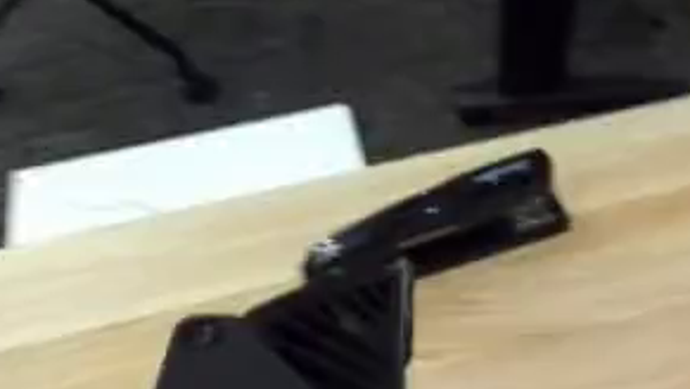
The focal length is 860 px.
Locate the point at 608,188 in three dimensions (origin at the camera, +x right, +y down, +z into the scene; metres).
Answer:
(0.184, -0.004, 0.590)

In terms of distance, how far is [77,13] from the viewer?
87.83 inches

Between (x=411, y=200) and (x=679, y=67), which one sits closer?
(x=411, y=200)

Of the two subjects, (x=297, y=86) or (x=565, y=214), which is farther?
(x=297, y=86)

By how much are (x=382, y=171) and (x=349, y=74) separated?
1387mm

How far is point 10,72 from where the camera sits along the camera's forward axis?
2.12m

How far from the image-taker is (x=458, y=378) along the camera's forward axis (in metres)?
0.52

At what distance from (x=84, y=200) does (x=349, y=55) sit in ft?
3.71

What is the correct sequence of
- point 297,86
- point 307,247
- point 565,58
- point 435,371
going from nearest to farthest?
point 435,371
point 307,247
point 565,58
point 297,86

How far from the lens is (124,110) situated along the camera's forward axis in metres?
2.00

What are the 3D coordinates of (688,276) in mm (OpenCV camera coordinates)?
(221, 52, 538)

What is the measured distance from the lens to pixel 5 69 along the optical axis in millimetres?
2123

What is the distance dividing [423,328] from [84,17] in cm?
189.5

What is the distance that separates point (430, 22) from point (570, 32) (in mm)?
421

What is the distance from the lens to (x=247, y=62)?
2.06 metres

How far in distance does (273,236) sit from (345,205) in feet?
0.18

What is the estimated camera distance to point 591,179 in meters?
0.60

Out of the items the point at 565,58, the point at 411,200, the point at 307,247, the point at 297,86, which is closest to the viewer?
the point at 411,200

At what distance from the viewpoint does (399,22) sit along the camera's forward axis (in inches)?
82.06

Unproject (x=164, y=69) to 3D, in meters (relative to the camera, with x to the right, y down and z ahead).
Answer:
(-0.416, -0.290, 2.061)

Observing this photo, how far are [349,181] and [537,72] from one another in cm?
126.7

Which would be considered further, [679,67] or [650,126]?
[679,67]

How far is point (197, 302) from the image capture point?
57.3cm
